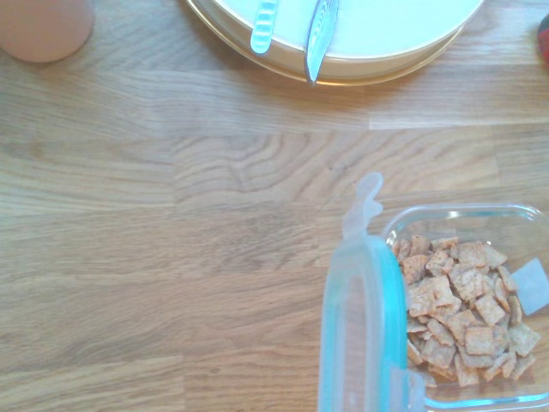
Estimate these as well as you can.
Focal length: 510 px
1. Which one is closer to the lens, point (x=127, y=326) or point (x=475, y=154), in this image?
point (x=127, y=326)
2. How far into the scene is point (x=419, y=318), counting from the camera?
35.1 centimetres
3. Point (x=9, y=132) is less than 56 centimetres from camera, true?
yes
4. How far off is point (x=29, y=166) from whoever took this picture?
35.3 centimetres
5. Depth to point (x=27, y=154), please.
35.4 centimetres
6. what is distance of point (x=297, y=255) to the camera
37.0 centimetres
